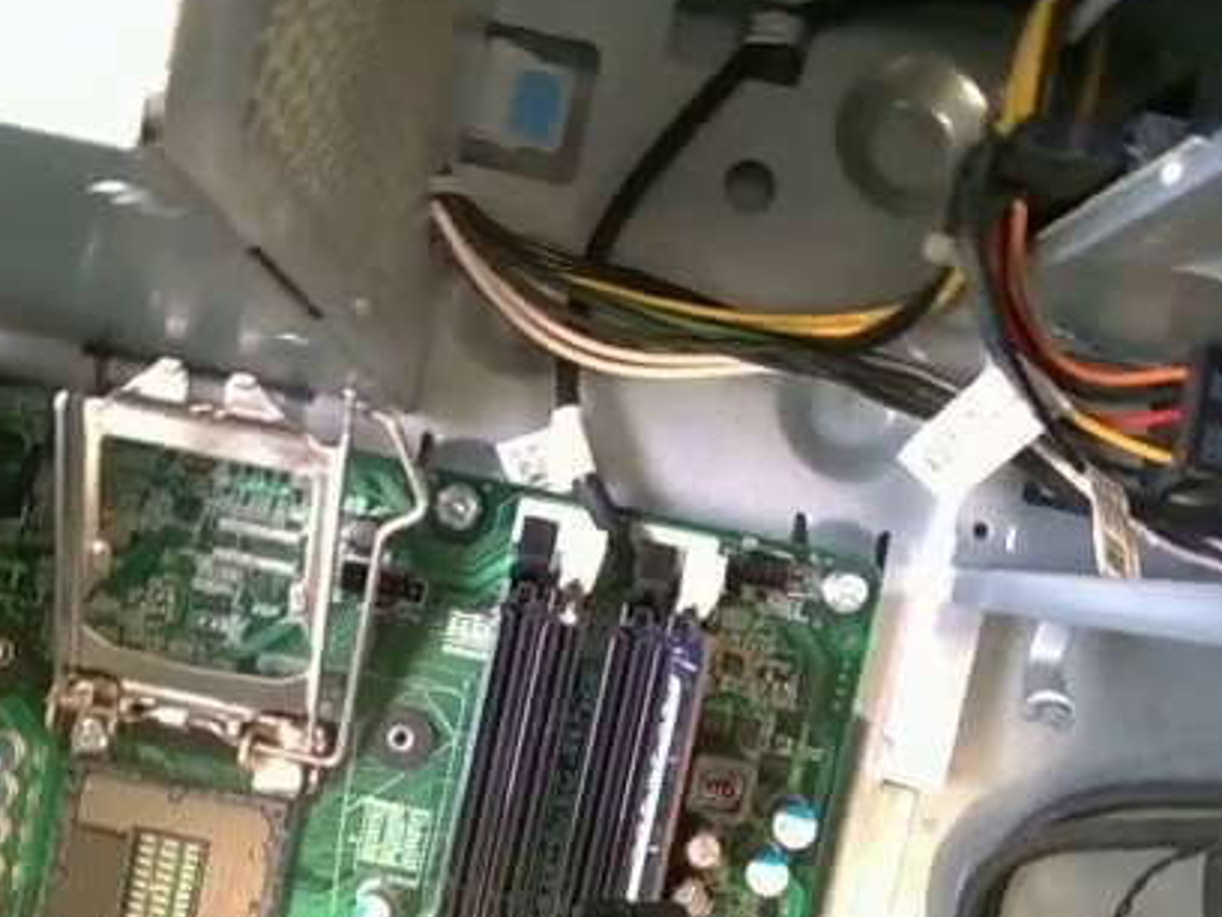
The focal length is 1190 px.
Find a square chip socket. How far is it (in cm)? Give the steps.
Position in the image: (166, 885)
Opposite edges: (54, 868), (271, 914)
Size in the image = sqrt((271 - 54)^2 + (914 - 868)^2) = 222 px
Actual size: about 4.0 cm
Distance from the camera = focal length * actual size / size in the image = 1190 * 4.0 / 222 = 21.4 cm
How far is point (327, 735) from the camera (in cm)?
21.4
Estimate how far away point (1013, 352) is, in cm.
17.3
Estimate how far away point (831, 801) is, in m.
0.22
